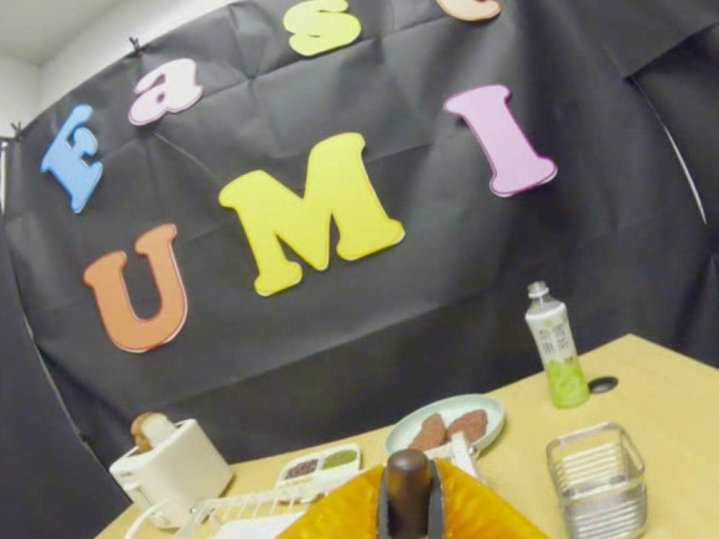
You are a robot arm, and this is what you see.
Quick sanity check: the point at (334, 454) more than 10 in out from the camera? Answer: yep
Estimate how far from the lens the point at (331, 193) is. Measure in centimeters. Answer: 85.1 cm
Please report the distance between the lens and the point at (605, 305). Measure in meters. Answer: 0.768 m
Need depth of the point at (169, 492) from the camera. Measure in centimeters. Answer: 48.4 cm
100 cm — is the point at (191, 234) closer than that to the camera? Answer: yep
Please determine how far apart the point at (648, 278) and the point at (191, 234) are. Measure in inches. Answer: 41.6 in
